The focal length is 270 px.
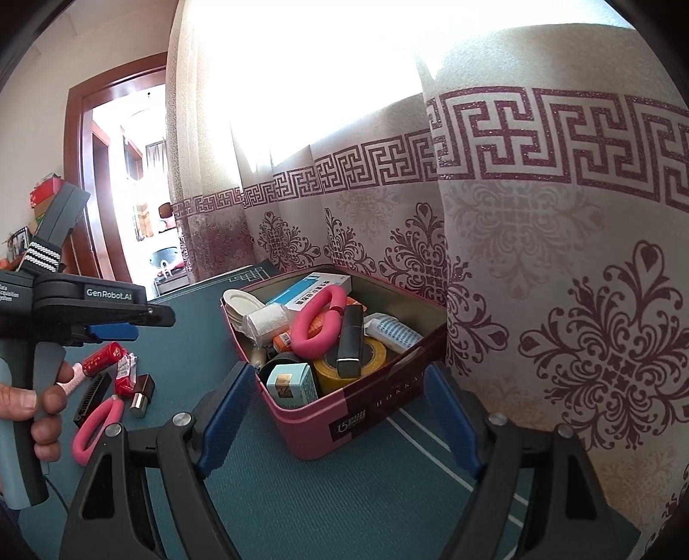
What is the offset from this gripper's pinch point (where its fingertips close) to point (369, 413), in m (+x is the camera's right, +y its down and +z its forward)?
(0.021, 0.053, 0.056)

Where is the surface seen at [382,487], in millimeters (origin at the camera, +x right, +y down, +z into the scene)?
(28, 129, 142)

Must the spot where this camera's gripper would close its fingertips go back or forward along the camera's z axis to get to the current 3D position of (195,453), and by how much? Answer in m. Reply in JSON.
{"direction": "back", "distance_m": 0.070}

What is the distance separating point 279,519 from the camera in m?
0.12

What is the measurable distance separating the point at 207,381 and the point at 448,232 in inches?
11.06

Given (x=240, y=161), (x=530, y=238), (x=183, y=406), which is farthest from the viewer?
(x=240, y=161)

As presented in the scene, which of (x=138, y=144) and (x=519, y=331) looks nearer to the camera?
(x=519, y=331)

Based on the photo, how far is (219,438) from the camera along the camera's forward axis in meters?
0.07

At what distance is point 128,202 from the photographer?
2.22m

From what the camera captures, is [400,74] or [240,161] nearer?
[400,74]

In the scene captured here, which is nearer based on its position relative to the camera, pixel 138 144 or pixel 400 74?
pixel 400 74

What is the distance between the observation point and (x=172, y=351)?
1.074 feet

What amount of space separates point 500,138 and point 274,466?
252 millimetres

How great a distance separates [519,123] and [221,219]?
0.70 m

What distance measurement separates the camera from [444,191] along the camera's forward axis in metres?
0.14

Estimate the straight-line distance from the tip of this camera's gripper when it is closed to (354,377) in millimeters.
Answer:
59

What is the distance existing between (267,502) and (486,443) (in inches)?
6.10

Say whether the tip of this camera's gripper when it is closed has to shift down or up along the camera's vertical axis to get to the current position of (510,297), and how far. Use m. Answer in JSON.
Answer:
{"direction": "up", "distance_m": 0.035}

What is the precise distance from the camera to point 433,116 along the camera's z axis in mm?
117

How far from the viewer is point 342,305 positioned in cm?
25.1

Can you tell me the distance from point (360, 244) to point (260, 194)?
0.34m

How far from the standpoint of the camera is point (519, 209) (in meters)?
0.10

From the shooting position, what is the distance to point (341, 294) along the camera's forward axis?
0.27m

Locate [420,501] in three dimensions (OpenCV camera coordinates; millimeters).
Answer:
(51, 132, 126)

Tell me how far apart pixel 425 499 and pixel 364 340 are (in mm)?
138

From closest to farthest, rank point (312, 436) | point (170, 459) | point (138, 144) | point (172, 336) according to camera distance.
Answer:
point (170, 459), point (312, 436), point (172, 336), point (138, 144)

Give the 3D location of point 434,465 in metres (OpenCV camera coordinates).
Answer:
(0.066, 0.120, 0.150)
